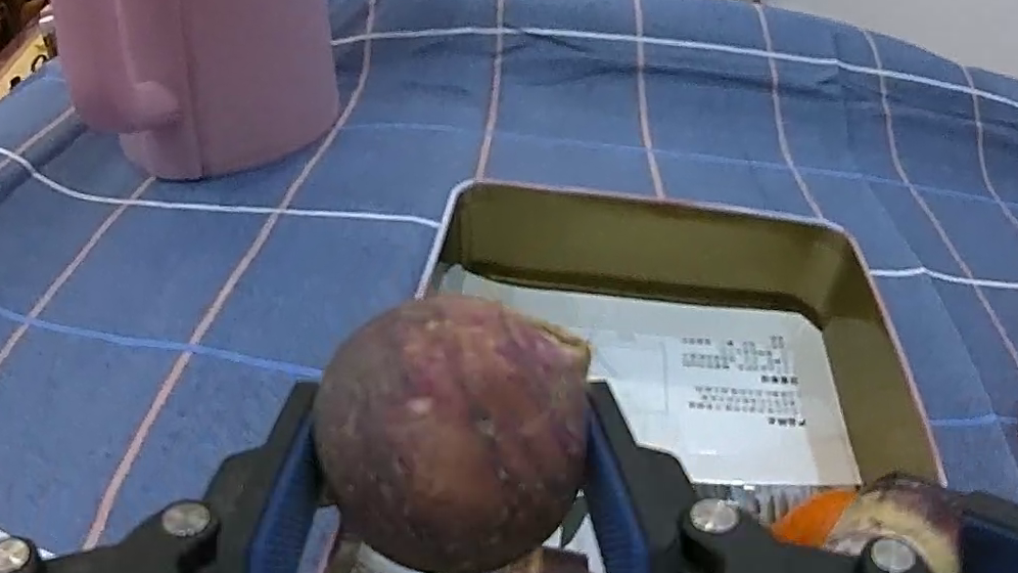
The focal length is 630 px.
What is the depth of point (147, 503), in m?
0.16
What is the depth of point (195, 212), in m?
0.29
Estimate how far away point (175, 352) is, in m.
0.21
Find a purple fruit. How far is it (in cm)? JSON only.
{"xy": [454, 406], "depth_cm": 8.8}
